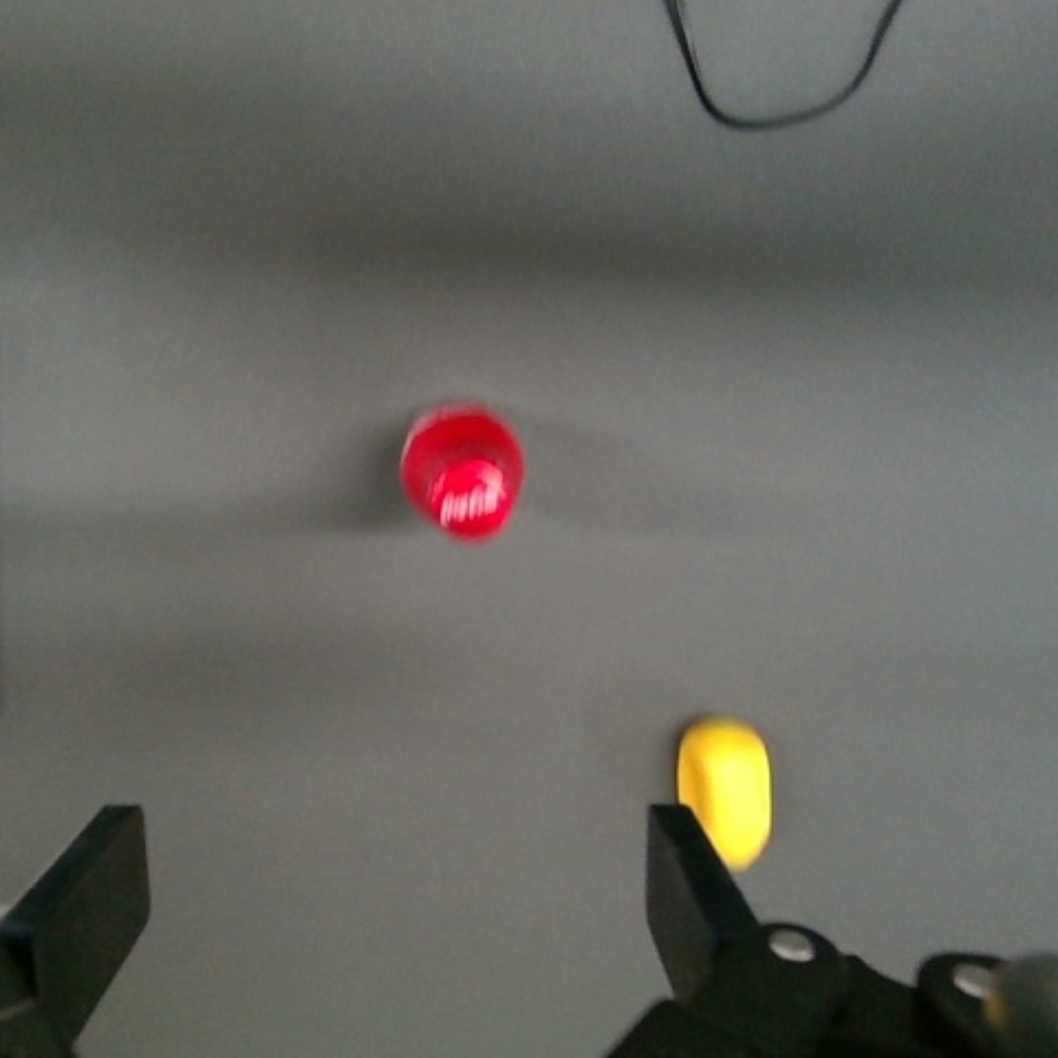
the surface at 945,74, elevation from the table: 0.0 inches
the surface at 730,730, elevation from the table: 0.7 inches
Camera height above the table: 18.0 inches
